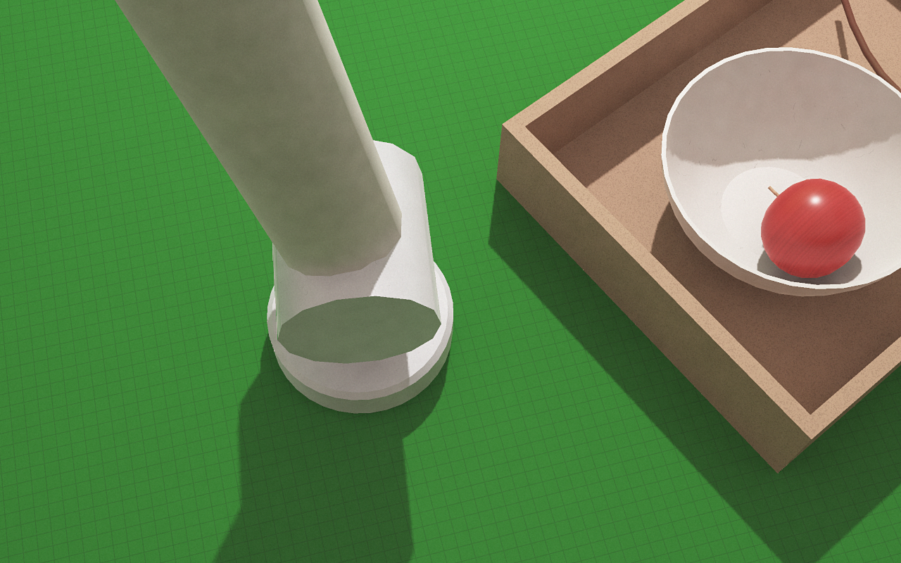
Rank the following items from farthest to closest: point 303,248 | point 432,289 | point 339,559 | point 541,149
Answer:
point 541,149, point 339,559, point 432,289, point 303,248

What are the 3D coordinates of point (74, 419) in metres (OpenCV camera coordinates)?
(-0.260, 0.095, 0.770)

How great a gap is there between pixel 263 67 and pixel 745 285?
1.554ft

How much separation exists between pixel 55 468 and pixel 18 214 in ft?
0.674

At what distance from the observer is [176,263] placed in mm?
824

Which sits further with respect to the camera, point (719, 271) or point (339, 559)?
point (719, 271)

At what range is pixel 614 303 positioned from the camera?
0.816 m

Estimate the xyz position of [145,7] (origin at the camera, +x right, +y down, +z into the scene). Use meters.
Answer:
(-0.116, -0.104, 0.424)

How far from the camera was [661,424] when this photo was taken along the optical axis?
2.546ft

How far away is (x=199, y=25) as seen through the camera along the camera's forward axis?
1.413ft

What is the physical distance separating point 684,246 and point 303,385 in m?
0.303

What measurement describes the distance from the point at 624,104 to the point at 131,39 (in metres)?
0.407

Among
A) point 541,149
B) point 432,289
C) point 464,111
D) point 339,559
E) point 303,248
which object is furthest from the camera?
point 464,111

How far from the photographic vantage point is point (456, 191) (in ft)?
2.807

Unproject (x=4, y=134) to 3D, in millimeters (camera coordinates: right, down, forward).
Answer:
(-349, -116, 871)

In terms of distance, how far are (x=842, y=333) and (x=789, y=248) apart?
0.274 feet

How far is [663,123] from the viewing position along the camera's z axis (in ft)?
2.897

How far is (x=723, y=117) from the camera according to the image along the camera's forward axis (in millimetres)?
850

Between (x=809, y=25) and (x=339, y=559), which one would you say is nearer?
(x=339, y=559)

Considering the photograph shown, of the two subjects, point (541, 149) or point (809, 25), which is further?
point (809, 25)

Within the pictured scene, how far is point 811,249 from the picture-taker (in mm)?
767

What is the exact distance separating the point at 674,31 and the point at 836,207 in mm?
188

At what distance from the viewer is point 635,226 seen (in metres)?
0.841
